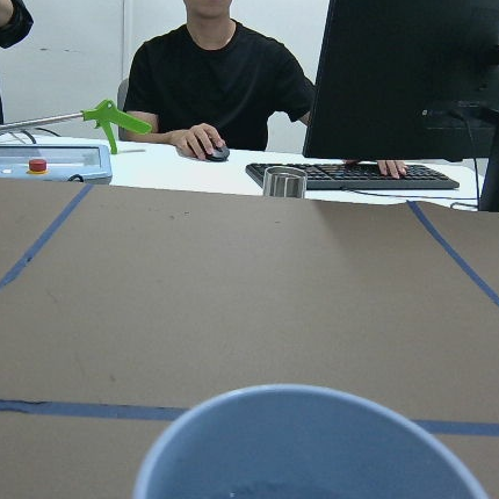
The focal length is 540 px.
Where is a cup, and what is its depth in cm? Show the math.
Pixel: (282, 180)
Endpoints: (264, 180), (305, 182)
Size in the image = sqrt((305 - 264)^2 + (182 - 180)^2) = 41 px
True size ≈ 5.5 cm
Distance from the camera = focal length * true size / size in the image = 540 * 5.5 / 41 = 72.4 cm
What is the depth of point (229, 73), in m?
1.404
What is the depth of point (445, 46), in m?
0.729
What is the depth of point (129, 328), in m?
0.367
